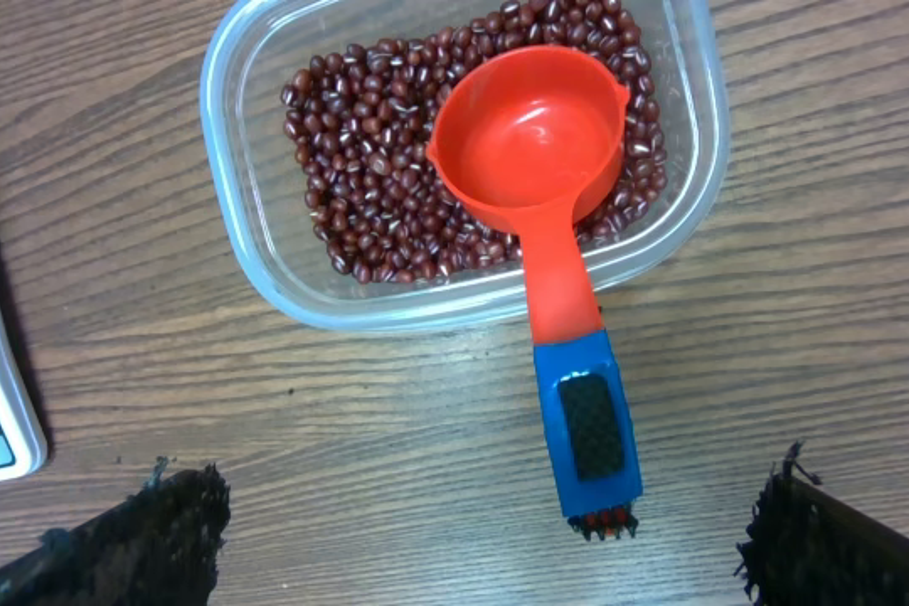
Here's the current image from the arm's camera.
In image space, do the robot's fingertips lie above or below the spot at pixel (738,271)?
below
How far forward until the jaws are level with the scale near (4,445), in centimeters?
14.4 centimeters
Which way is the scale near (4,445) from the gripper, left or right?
left
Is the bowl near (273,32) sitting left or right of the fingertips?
left
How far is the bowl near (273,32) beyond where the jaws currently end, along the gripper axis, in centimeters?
12.7 centimeters
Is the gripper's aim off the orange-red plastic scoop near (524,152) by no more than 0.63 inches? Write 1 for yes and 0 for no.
0
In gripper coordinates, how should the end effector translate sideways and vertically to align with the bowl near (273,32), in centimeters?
left: 7.4 centimeters, up: 7.7 centimeters
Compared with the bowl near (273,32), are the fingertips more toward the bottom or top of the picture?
bottom
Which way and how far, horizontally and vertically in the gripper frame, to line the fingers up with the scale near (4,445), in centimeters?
left: 24.8 centimeters, down: 10.8 centimeters
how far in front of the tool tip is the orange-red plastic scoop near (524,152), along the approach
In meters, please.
0.135 meters
